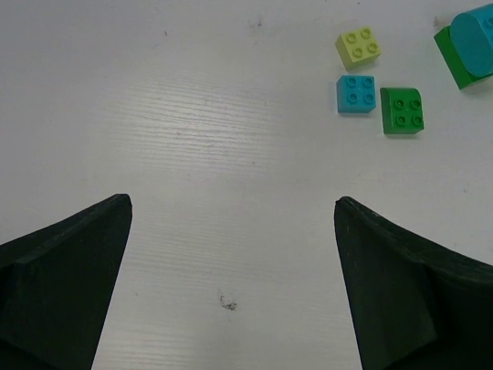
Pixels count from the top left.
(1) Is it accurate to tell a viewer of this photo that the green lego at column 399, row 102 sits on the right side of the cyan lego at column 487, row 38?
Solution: no
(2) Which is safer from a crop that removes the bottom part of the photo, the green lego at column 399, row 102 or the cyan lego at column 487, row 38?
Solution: the cyan lego
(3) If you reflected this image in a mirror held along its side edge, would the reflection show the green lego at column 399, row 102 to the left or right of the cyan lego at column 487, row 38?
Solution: right
